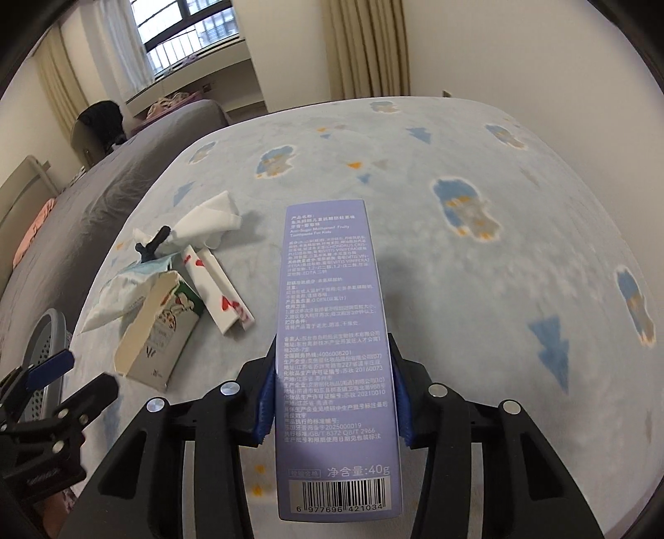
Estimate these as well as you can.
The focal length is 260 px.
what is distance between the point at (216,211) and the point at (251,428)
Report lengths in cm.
18.6 centimetres.
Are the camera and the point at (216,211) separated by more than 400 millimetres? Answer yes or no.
No.
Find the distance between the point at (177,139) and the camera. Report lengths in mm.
649 millimetres.
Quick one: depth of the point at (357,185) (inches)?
9.3 inches.
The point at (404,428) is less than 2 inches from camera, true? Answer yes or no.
No.
